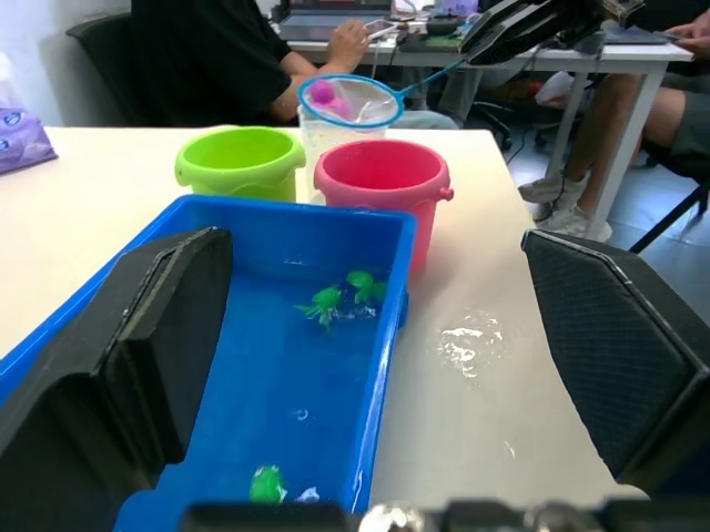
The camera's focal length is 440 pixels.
Between the point at (68,314) and the point at (105,37), the nearer to the camera turns out to be the point at (68,314).
The estimated depth of the seated person at (245,57) from the camera is 91 centimetres.
Relative to the camera, the point at (607,361) sits at a depth of 7 centimetres.
